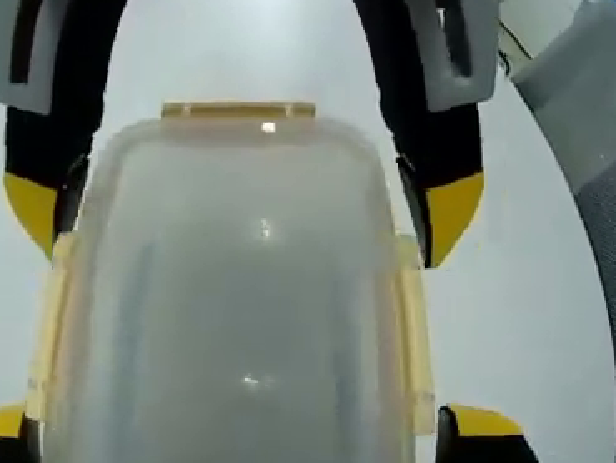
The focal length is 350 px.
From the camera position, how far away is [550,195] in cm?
23.8

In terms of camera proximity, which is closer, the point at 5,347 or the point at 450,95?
the point at 450,95

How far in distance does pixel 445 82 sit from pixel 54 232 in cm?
12.3

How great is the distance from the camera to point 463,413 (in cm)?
9.0

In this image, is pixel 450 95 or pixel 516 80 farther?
pixel 516 80

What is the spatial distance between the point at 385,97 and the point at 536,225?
19.9 centimetres

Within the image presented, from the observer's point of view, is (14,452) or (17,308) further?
(17,308)

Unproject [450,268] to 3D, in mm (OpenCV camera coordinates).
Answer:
(82, 20, 191)

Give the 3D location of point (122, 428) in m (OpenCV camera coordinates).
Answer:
(-0.072, 0.080, 0.111)

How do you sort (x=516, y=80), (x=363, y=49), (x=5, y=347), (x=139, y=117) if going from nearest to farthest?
(x=5, y=347), (x=139, y=117), (x=363, y=49), (x=516, y=80)

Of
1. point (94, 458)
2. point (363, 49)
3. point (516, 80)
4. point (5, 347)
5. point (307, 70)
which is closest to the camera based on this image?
point (94, 458)

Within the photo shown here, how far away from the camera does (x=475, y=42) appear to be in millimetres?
73

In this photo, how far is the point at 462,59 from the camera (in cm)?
7.6

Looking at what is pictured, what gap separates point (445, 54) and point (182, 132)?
0.139 meters

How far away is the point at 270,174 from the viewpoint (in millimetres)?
171

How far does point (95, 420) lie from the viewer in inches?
4.33

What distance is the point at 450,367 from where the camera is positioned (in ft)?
0.534

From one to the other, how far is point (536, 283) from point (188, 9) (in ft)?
1.300

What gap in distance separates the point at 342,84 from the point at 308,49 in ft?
0.176

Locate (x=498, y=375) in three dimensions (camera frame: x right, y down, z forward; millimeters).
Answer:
(109, 77, 163)

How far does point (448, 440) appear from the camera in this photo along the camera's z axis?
0.078 metres

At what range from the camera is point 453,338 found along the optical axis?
0.560 feet

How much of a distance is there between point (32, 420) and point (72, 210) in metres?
0.067
